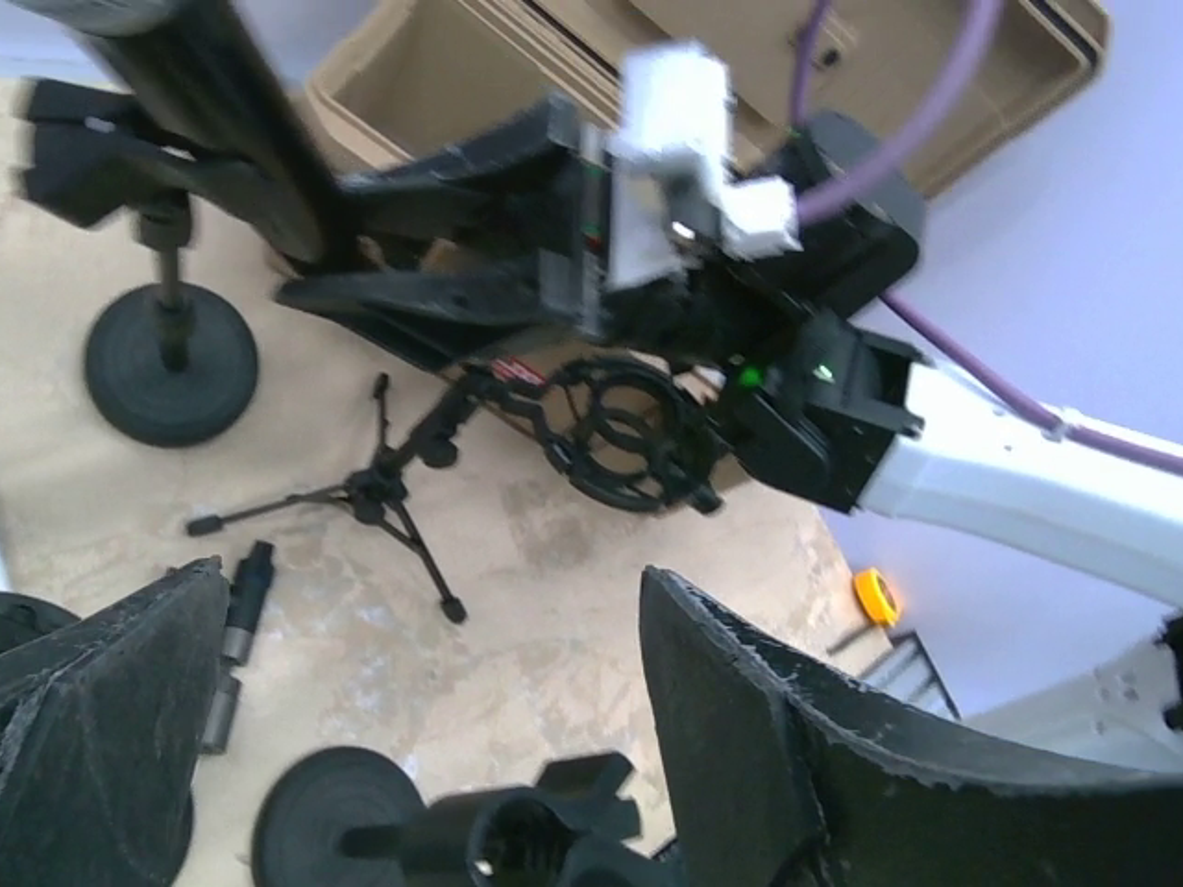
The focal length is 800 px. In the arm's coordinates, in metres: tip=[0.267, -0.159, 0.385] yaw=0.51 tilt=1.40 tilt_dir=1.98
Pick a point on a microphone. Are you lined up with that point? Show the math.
Microphone: at (217, 93)
Going straight down, the gripper lands at: (133, 799)
Offset right in the picture ≈ -0.057 m, ignoring height (the point only appears right of the landing spot because of the viewpoint)
Offset up in the picture ≈ 0.120 m
Picture right, in the arm's axes = (cos(yaw), sin(yaw)) = (cos(0.51), sin(0.51)) = (0.873, 0.488)
Picture up, in the arm's axes = (-sin(yaw), cos(yaw)) = (-0.488, 0.873)
Move = offset right × picture right + offset up × picture up = -0.057 × (0.873, 0.488) + 0.120 × (-0.488, 0.873) = (-0.108, 0.077) m
Target = tip + move = (0.267, -0.159) + (-0.108, 0.077) = (0.159, -0.082) m
Distance to move = √((-0.108)² + 0.077²) = 0.133 m
Lined up (within 0.02 m)? 0.133 ≥ 0.02, so no
